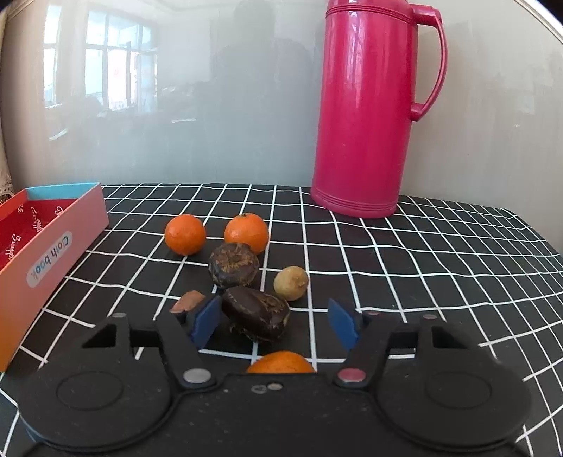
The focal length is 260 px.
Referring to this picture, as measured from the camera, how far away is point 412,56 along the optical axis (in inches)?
9.27

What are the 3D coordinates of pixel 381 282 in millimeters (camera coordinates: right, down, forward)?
(96, 40, 223)

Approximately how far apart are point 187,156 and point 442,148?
18.24 inches

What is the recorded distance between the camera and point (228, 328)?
0.174 meters

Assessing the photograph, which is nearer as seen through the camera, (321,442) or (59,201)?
(321,442)

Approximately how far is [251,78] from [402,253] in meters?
0.337

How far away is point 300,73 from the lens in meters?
0.352

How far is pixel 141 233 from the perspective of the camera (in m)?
0.274

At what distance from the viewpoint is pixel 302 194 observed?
0.386 m

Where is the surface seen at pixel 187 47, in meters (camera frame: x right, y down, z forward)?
(-0.146, -0.315, 0.328)

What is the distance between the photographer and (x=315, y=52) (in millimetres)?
332

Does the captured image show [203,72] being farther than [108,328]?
Yes

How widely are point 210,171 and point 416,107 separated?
1.123 feet

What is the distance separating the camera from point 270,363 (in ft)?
0.384

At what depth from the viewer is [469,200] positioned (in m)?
0.434

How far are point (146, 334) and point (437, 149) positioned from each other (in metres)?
0.502

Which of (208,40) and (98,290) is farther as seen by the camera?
(208,40)

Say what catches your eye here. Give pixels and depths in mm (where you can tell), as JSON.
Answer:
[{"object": "box", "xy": [49, 260]}, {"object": "dark shrivelled fruit", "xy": [256, 313], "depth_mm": 151}, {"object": "pink flask", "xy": [366, 105], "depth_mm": 272}, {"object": "orange", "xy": [280, 362], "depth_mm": 117}, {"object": "small yellowish fruit", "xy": [290, 283], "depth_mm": 190}, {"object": "brown scrap", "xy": [187, 301]}]
